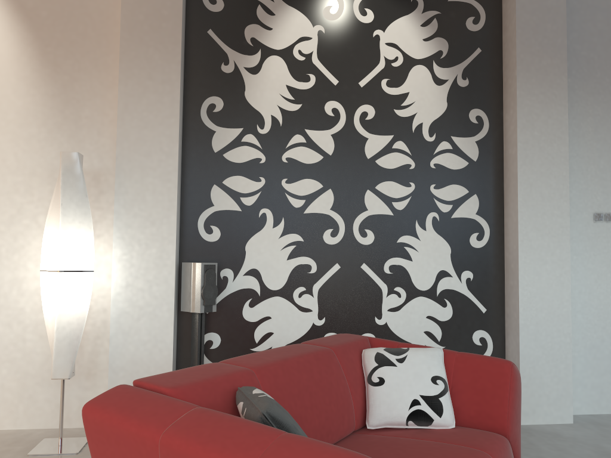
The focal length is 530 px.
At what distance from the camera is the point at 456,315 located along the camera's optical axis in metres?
3.91

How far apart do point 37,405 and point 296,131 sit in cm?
256

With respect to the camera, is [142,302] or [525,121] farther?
[525,121]

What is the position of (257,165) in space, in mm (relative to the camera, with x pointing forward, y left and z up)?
(3785, 344, 455)

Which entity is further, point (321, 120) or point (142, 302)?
point (321, 120)

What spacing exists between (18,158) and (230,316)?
5.86 ft

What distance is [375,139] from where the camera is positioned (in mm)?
3909

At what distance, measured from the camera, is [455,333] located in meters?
3.90

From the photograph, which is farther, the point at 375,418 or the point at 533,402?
the point at 533,402

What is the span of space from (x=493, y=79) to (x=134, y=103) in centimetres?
265

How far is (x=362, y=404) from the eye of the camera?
2472 millimetres

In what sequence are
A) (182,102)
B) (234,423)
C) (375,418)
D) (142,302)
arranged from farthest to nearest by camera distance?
(182,102) > (142,302) > (375,418) > (234,423)

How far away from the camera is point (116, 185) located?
3.46 m

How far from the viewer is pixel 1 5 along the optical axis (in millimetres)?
3622

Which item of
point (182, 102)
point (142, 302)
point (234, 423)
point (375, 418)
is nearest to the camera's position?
point (234, 423)

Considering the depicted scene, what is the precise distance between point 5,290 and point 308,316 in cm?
204

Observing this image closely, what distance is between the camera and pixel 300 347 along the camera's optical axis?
2.44 meters

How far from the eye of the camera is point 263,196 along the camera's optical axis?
149 inches

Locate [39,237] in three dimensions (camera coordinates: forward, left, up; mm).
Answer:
(3567, 1796, -58)

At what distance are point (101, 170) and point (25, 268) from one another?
822 mm

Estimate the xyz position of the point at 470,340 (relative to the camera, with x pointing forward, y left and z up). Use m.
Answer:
(3.92, -1.22, -0.82)

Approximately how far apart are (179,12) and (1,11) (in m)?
1.23

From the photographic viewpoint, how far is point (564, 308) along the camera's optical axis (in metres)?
3.81
